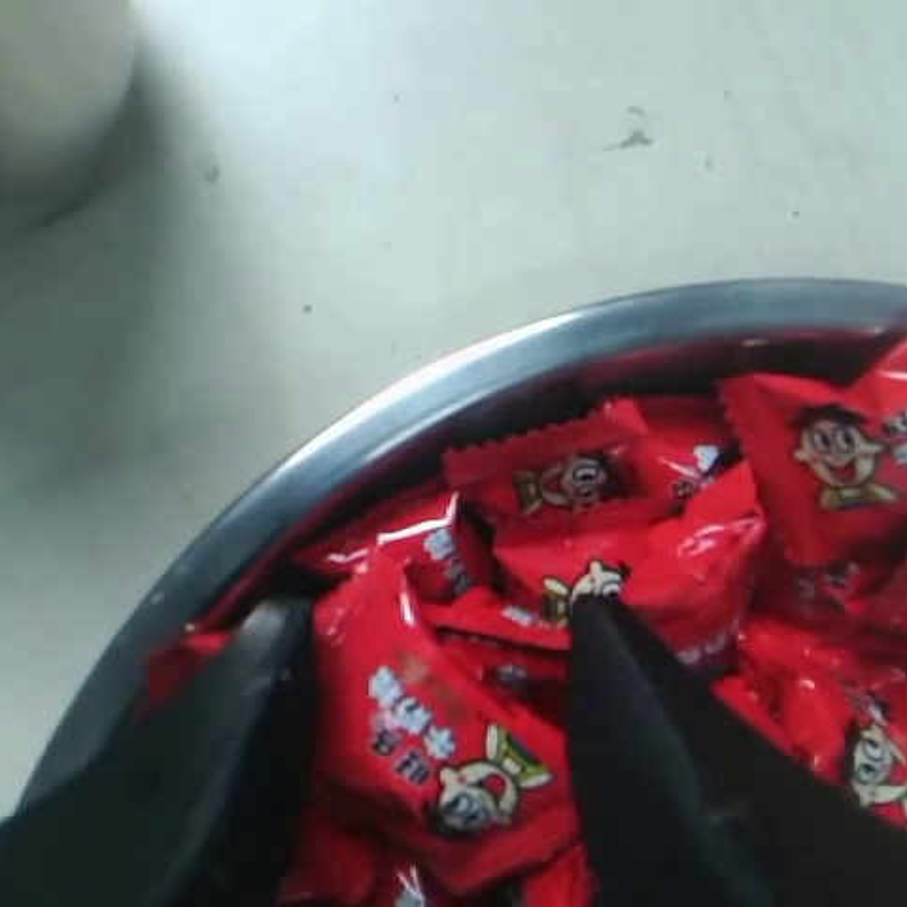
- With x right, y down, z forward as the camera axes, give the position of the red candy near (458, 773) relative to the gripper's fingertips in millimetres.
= (2, 14, -2)
